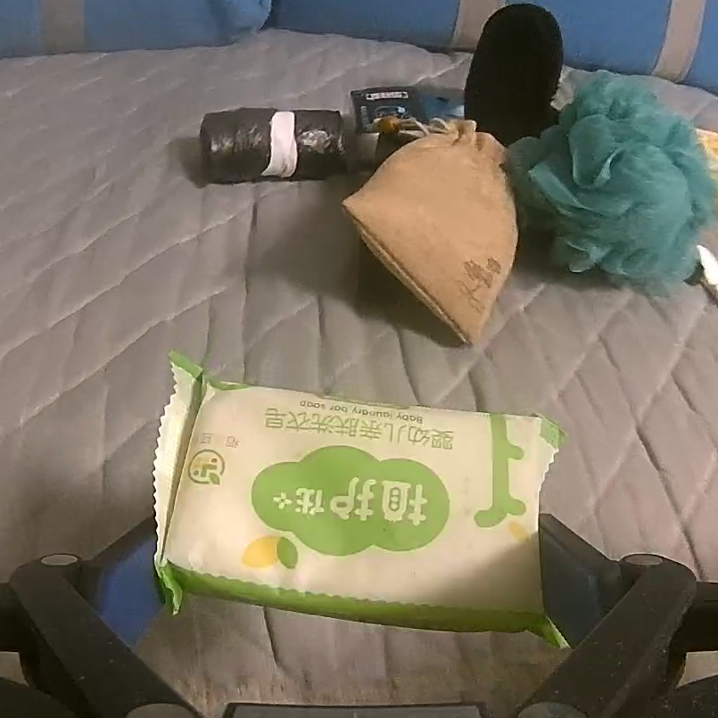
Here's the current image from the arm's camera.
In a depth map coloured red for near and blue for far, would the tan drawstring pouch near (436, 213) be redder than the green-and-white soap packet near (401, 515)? No.
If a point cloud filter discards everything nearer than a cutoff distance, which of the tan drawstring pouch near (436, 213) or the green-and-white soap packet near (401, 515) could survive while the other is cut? The tan drawstring pouch.
